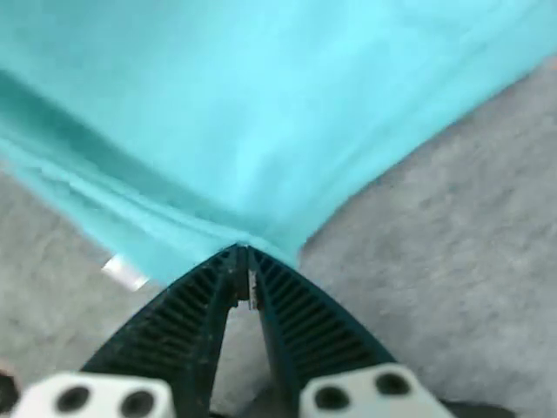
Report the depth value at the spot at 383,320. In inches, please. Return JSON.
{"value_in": 6.9}
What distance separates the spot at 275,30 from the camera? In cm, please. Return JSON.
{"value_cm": 12.9}
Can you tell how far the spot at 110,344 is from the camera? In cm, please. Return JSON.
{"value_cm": 8.8}
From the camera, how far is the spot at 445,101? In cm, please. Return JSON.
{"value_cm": 13.4}
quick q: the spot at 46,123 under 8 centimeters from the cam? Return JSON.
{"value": false}
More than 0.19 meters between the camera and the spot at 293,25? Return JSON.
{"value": false}
